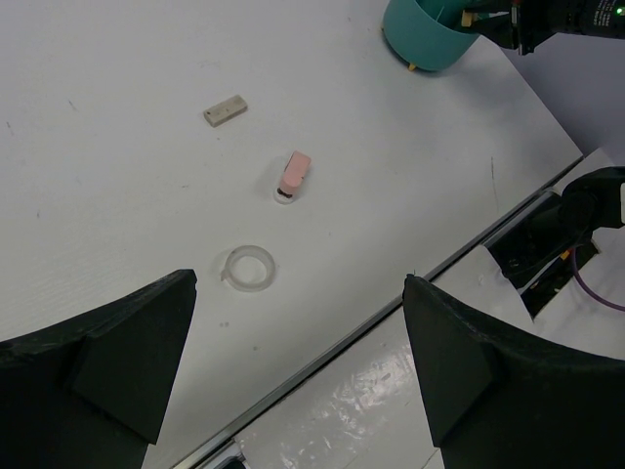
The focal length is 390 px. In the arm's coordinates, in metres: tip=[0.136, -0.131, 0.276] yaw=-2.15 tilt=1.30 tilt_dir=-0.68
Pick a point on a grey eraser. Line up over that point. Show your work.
Grey eraser: pixel (232, 106)
Spot straight below the gripper: (218, 353)
Error right in the picture ≈ -0.014 m (measured in the arm's xy plane; from this camera angle, the point appears right of the landing spot)
Error up in the picture ≈ 0.293 m
Picture right, in the arm's axes = (cos(yaw), sin(yaw)) = (cos(-2.15), sin(-2.15)) = (-0.547, -0.837)
Picture up, in the arm's axes = (-sin(yaw), cos(yaw)) = (0.837, -0.547)
Move = error right × picture right + error up × picture up = -0.014 × (-0.547, -0.837) + 0.293 × (0.837, -0.547) = (0.253, -0.149) m
New position = tip + move = (0.136, -0.131) + (0.253, -0.149) = (0.389, -0.280) m
Distance to move = √(0.253² + (-0.149)²) = 0.294 m
Already lined up (within 0.02 m)? 0.294 ≥ 0.02, so no
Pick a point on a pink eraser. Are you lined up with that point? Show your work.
Pink eraser: pixel (298, 165)
Spot straight below the gripper: (218, 353)
Error right in the picture ≈ 0.066 m
Error up in the picture ≈ 0.211 m
Picture right, in the arm's axes = (cos(yaw), sin(yaw)) = (cos(-2.15), sin(-2.15)) = (-0.547, -0.837)
Picture up, in the arm's axes = (-sin(yaw), cos(yaw)) = (0.837, -0.547)
Move = error right × picture right + error up × picture up = 0.066 × (-0.547, -0.837) + 0.211 × (0.837, -0.547) = (0.141, -0.171) m
New position = tip + move = (0.136, -0.131) + (0.141, -0.171) = (0.277, -0.302) m
Distance to move = √(0.141² + (-0.171)²) = 0.222 m
Lined up (within 0.02 m)? 0.222 ≥ 0.02, so no
